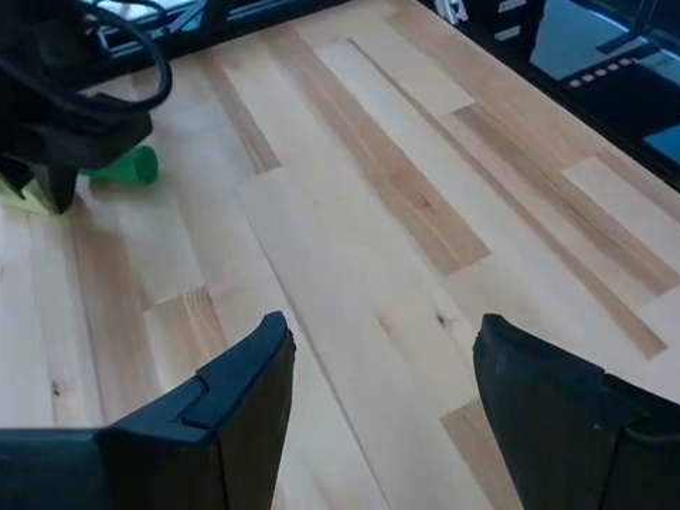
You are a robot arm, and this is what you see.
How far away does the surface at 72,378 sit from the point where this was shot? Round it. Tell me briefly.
27 centimeters or so.

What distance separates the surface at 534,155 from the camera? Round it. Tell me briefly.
35 centimeters or so.

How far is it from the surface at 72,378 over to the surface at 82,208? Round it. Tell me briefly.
15 centimeters

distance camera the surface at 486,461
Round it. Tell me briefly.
I'd say 23 centimeters.

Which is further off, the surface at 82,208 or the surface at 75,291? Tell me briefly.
The surface at 82,208 is farther.

